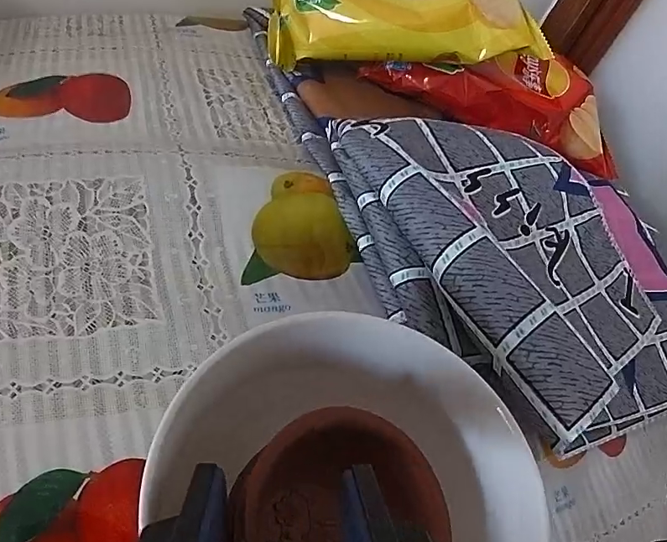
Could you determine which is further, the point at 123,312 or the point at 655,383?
the point at 655,383

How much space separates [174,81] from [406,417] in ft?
0.813

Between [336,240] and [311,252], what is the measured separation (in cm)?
1.7

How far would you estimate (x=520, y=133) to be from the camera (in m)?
0.356

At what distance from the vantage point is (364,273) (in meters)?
0.258

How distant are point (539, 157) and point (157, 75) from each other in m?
0.242

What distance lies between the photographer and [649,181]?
0.477 m

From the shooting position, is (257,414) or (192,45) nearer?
(257,414)

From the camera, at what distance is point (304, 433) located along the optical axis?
13.0 centimetres

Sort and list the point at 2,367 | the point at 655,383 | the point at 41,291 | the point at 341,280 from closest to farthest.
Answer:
the point at 2,367 → the point at 41,291 → the point at 341,280 → the point at 655,383

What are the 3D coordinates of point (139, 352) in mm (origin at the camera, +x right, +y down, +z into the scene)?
(-74, 30, 186)

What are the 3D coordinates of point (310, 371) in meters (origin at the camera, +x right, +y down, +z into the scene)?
(-0.007, 0.030, 0.154)

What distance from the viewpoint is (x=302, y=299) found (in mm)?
231

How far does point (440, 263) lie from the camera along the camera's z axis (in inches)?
8.35

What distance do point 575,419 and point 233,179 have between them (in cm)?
19.2

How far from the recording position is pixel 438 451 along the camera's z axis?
0.163 metres

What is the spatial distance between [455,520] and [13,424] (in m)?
0.157

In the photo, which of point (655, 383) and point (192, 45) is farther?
point (192, 45)

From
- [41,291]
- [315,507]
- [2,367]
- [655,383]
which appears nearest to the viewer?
[315,507]

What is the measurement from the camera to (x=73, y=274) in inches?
7.68

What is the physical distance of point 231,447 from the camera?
0.136 metres

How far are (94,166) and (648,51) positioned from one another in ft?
1.789

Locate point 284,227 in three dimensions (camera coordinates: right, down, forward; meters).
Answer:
(-0.023, -0.021, 0.250)
